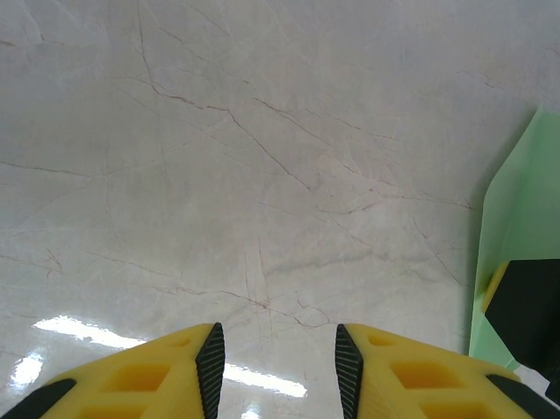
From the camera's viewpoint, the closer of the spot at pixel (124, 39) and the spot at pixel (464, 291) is the spot at pixel (124, 39).
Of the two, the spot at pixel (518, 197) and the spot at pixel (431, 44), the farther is the spot at pixel (518, 197).
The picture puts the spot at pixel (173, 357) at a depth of 7.0 cm.
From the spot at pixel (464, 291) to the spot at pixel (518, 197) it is 7.7 cm.
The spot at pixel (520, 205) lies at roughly 24.2 cm from the camera.
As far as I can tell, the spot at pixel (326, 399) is 20.1 cm from the camera.
